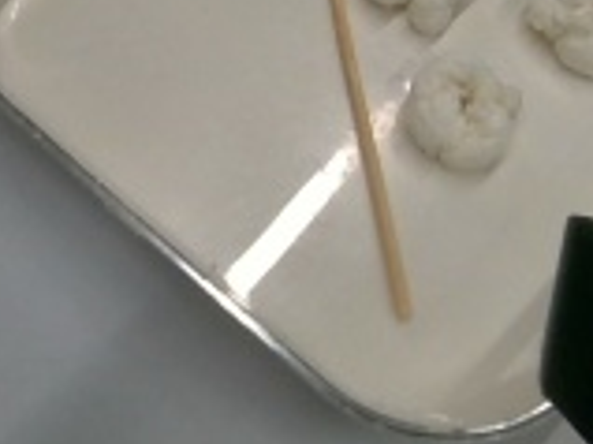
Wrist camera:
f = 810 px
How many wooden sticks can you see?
One
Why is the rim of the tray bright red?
It isn't red; it's silver.
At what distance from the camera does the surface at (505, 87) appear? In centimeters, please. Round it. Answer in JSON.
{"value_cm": 18}
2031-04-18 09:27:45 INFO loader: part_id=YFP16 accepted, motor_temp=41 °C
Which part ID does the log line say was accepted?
YFP16
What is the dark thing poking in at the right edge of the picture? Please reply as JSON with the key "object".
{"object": "black gripper finger"}
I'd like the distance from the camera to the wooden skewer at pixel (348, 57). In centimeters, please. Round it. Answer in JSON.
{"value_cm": 19}
